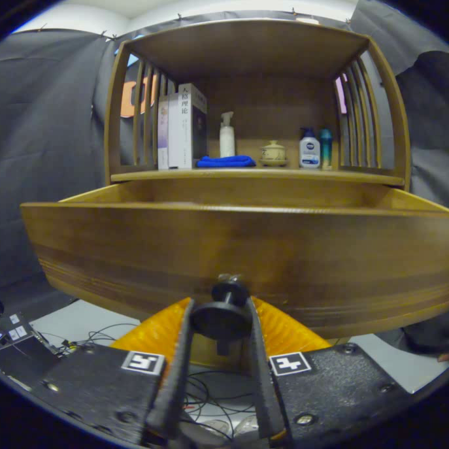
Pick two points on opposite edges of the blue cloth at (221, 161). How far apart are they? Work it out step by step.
Real span ≈ 14.6 cm
Edges: (196, 162), (253, 161)
Span in pixels = √((253 - 196)² + (162 - 161)²) = 57 px
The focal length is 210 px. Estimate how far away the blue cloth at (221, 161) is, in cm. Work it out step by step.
Depth = focal length × real span / span in pixels = 210 × 14.6 / 57 = 53.8 cm
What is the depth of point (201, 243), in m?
0.142
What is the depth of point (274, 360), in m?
0.064
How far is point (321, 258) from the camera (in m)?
0.133
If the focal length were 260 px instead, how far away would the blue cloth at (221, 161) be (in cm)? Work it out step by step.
Depth = focal length × real span / span in pixels = 260 × 14.6 / 57 = 66.6 cm
